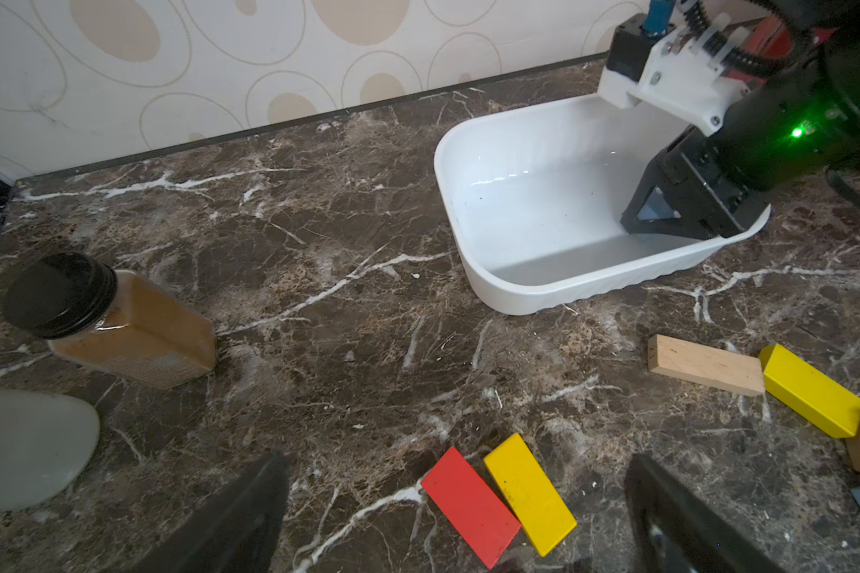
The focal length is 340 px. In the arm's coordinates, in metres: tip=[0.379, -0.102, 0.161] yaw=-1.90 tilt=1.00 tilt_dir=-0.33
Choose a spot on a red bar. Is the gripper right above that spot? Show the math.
Red bar: pixel (471, 506)
Where the gripper would land: (457, 482)
Gap right in the image: about 0.009 m
Gap up in the image: about -0.012 m
Image right, in the arm's axes = (cos(yaw), sin(yaw)) = (cos(-1.90), sin(-1.90)) = (-0.323, -0.946)
Image up, in the arm's axes = (-sin(yaw), cos(yaw)) = (0.946, -0.323)
Move = gap right * image right + gap up * image up = 0.009 * (-0.323, -0.946) + (-0.012) * (0.946, -0.323) = (-0.014, -0.005) m
Goal = tip + move = (0.379, -0.102) + (-0.014, -0.005) = (0.365, -0.107) m
Distance to move = sqrt((-0.014)^2 + (-0.005)^2) = 0.015 m
Lined up (within 0.02 m)? 0.015 < 0.02, so yes
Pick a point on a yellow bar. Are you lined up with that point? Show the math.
Yellow bar: pixel (529, 493)
Where the gripper would land: (457, 482)
Gap right in the image: about 0.045 m
Gap up in the image: about -0.006 m
Image right, in the arm's axes = (cos(yaw), sin(yaw)) = (cos(-1.90), sin(-1.90)) = (-0.323, -0.946)
Image up, in the arm's axes = (-sin(yaw), cos(yaw)) = (0.946, -0.323)
Move = gap right * image right + gap up * image up = 0.045 * (-0.323, -0.946) + (-0.006) * (0.946, -0.323) = (-0.020, -0.041) m
Goal = tip + move = (0.379, -0.102) + (-0.020, -0.041) = (0.359, -0.143) m
Distance to move = sqrt((-0.020)^2 + (-0.041)^2) = 0.046 m
Lined up (within 0.02 m)? 0.046 >= 0.02, so no
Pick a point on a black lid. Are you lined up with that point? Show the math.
Black lid: pixel (57, 295)
Where the gripper would land: (457, 482)
Gap right in the image: about -0.204 m
Gap up in the image: about 0.076 m
Image right, in the arm's axes = (cos(yaw), sin(yaw)) = (cos(-1.90), sin(-1.90)) = (-0.323, -0.946)
Image up, in the arm's axes = (-sin(yaw), cos(yaw)) = (0.946, -0.323)
Move = gap right * image right + gap up * image up = -0.204 * (-0.323, -0.946) + 0.076 * (0.946, -0.323) = (0.138, 0.168) m
Goal = tip + move = (0.379, -0.102) + (0.138, 0.168) = (0.517, 0.066) m
Distance to move = sqrt(0.138^2 + 0.168^2) = 0.217 m
Lined up (within 0.02 m)? 0.217 >= 0.02, so no
